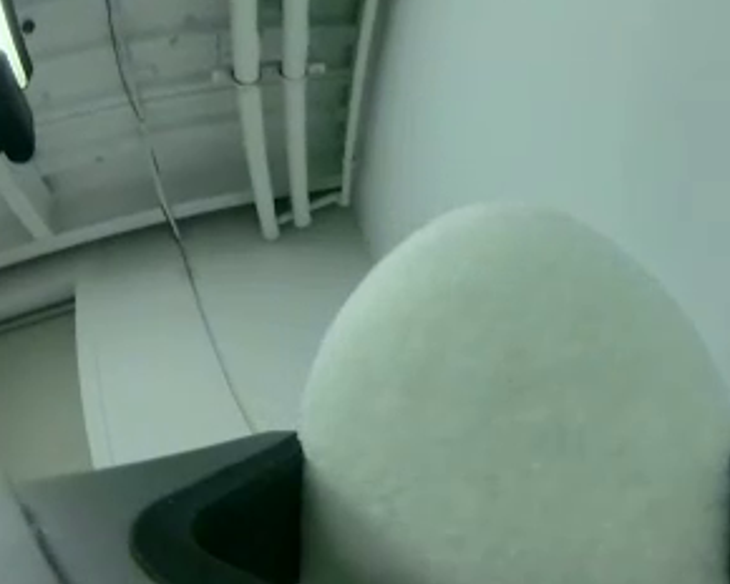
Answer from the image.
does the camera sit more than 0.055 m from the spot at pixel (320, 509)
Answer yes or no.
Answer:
Yes
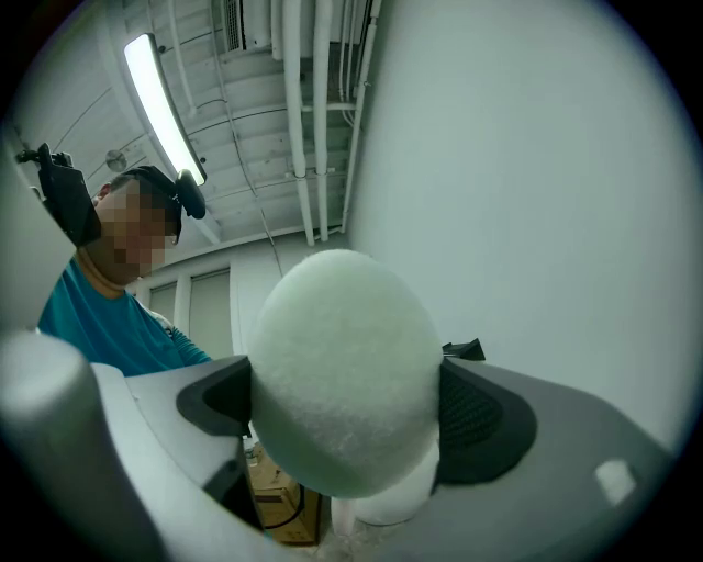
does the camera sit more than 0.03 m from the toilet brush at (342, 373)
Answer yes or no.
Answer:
Yes
